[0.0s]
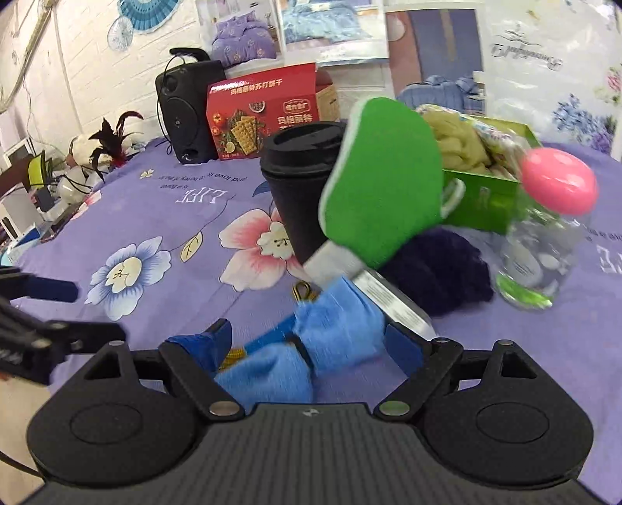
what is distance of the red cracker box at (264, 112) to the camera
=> 469 millimetres.
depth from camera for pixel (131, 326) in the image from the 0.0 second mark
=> 247 millimetres.
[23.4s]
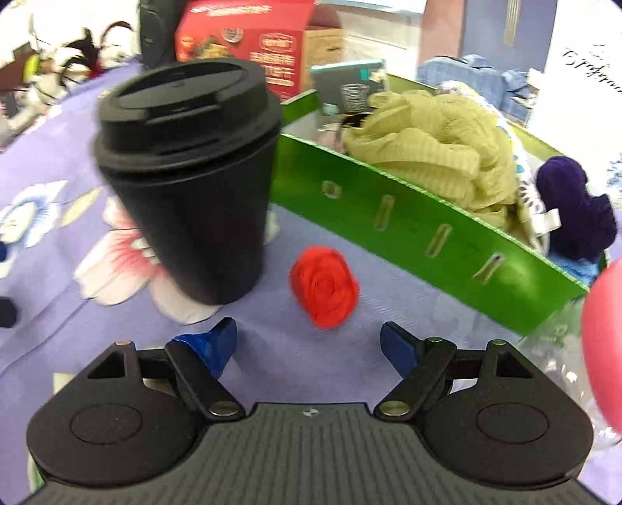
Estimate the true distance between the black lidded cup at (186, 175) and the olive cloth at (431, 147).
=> 114 millimetres.
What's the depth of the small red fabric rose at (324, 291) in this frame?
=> 149 millimetres.
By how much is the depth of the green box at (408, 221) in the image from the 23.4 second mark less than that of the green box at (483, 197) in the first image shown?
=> 92 millimetres.
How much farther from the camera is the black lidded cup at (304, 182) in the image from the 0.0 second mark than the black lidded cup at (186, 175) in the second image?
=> 119 millimetres.
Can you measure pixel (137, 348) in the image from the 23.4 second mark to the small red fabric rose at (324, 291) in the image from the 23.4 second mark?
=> 115 millimetres.
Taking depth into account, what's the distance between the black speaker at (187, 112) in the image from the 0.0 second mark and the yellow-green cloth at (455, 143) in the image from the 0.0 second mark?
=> 508 millimetres.
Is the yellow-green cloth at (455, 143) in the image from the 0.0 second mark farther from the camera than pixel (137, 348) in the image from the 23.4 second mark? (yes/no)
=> Yes.
